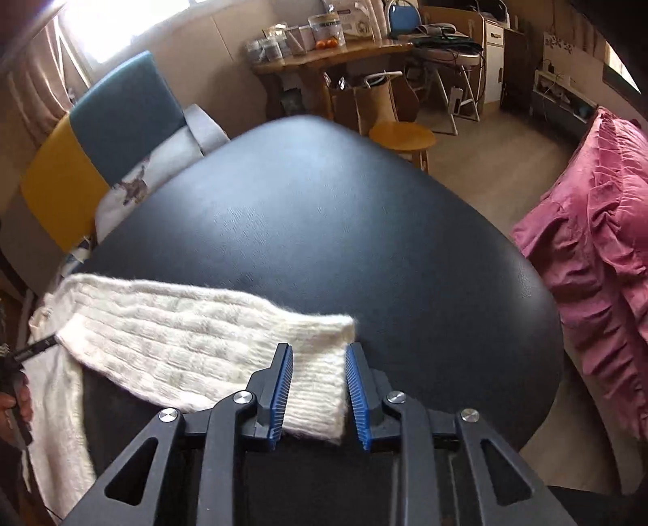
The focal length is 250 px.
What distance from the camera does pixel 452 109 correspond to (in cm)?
92.4

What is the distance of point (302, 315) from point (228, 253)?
0.109m

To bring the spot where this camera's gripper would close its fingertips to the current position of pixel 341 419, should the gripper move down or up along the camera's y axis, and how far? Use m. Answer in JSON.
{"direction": "down", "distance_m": 0.047}

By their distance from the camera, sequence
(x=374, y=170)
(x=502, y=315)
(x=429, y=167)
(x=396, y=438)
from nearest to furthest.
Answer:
(x=396, y=438), (x=502, y=315), (x=374, y=170), (x=429, y=167)

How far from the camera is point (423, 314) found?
16.3cm

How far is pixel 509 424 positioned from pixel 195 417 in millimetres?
182

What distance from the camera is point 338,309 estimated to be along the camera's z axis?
0.179 m

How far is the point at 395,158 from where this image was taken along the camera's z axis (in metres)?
0.250

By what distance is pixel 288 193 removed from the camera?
25.6cm

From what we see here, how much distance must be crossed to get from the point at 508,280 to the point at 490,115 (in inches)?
71.54

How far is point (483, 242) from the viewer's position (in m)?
0.176

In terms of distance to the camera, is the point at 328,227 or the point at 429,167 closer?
the point at 328,227

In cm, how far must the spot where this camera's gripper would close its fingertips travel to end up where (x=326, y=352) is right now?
3.2

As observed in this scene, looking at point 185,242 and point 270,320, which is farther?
point 185,242

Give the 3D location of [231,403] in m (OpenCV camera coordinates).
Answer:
(-0.030, 0.041, 0.074)

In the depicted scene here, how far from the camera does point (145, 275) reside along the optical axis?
25.6 centimetres

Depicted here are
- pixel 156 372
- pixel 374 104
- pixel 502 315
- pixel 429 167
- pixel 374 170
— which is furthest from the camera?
pixel 429 167

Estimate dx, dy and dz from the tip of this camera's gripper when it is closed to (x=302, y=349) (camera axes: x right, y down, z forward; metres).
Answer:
(-0.012, 0.009, 0.034)

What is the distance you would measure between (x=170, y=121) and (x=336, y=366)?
0.959m

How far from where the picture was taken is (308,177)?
26.2 centimetres

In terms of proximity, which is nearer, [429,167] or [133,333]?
[133,333]

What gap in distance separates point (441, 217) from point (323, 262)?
11.3 centimetres

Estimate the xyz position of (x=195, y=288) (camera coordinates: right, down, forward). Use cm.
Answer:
(-11.7, 0.6, 21.7)

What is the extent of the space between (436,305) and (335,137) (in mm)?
258

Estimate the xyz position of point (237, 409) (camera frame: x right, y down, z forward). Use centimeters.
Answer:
(-2.7, 4.2, 7.2)

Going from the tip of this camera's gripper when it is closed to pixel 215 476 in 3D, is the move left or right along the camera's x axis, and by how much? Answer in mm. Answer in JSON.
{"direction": "left", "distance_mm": 26}

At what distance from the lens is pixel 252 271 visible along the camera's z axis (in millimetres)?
215
